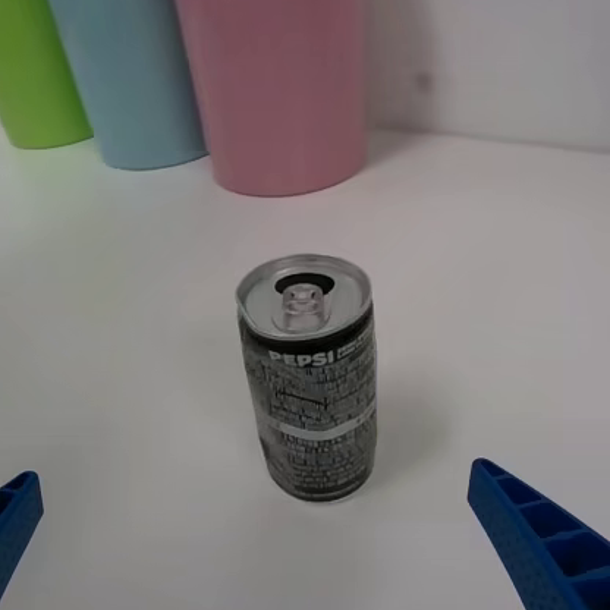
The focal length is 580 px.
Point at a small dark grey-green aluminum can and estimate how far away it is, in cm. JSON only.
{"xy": [310, 395], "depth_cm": 22.1}
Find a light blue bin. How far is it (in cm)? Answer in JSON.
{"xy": [119, 35], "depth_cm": 50.8}
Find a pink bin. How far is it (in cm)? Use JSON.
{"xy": [273, 30], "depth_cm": 42.0}
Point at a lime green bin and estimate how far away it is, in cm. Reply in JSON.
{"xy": [8, 37], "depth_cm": 60.7}
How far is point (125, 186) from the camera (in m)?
0.57
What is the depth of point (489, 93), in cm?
52.1
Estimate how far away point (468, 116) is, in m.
0.54
